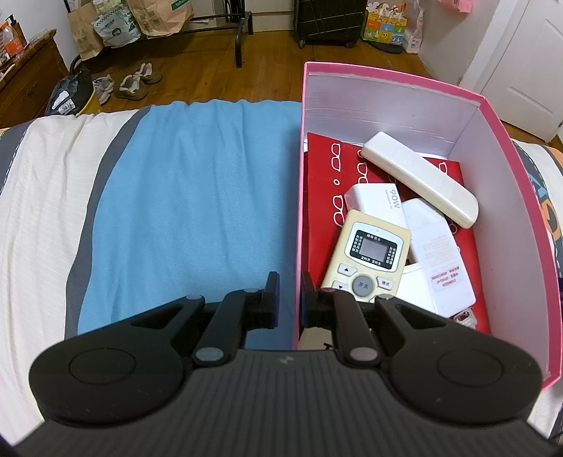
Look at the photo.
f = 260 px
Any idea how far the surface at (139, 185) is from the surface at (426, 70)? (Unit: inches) Just about 62.9in.
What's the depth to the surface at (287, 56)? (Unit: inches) Roughly 44.1in from the viewpoint.
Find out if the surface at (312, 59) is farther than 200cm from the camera No
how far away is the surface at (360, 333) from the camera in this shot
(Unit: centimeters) That's 6.8cm.
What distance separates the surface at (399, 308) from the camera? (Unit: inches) Roughly 3.2in from the viewpoint.
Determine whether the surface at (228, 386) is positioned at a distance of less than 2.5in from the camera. Yes
